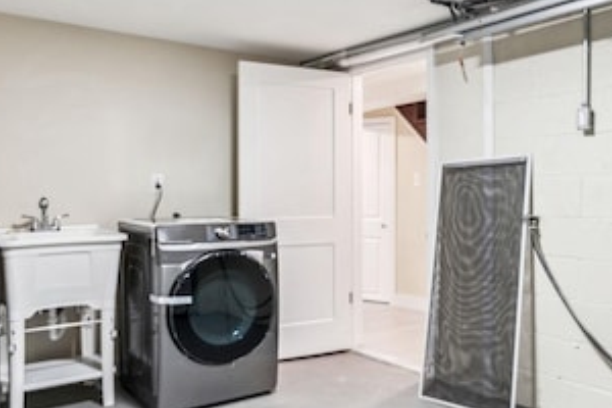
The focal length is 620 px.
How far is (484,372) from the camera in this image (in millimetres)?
3145

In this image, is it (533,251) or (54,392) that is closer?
(533,251)

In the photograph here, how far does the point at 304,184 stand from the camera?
4324mm

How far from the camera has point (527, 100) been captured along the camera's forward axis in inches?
124

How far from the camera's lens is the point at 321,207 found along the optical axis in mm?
4377

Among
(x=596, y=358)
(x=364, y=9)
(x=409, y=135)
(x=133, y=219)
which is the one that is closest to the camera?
(x=596, y=358)

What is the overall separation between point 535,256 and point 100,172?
261 centimetres

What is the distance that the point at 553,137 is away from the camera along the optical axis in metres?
3.02

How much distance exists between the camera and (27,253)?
3.13 m

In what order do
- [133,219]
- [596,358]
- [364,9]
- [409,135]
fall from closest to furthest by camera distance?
[596,358]
[364,9]
[133,219]
[409,135]

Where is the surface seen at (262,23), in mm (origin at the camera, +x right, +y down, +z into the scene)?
(-246, -1073, 3696)

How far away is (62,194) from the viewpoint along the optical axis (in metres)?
3.80

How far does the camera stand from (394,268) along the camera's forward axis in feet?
21.2

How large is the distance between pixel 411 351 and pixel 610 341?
191cm

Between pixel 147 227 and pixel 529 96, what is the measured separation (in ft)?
6.94

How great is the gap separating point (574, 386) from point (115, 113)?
3063mm

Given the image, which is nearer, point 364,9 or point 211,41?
point 364,9

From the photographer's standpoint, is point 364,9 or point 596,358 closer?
point 596,358

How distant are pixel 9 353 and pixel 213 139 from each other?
1.84 metres

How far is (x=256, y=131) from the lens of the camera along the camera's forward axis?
13.6 ft

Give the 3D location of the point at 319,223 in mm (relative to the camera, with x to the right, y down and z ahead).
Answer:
(109, 134, 4368)

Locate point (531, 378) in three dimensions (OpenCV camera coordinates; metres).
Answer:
(1.18, 0.91, 3.14)

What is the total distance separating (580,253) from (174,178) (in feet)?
8.49
